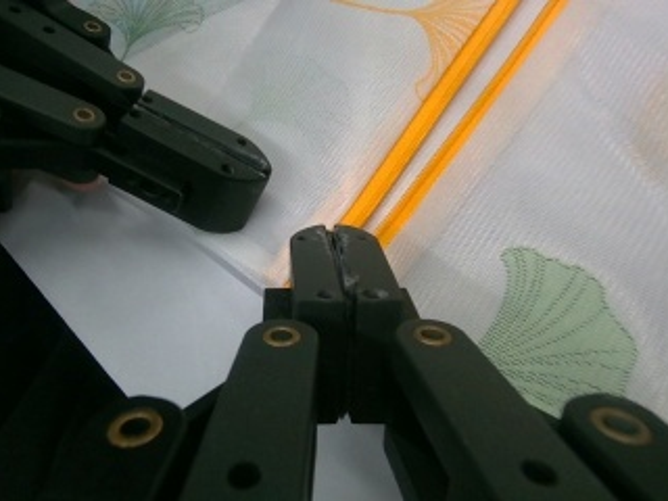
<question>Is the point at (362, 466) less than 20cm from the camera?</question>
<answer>Yes</answer>
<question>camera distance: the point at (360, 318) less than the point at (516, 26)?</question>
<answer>Yes</answer>
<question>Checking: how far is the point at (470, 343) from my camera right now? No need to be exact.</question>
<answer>7cm</answer>
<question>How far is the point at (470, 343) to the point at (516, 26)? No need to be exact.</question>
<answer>11cm</answer>
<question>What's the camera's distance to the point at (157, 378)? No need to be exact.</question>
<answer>12cm</answer>
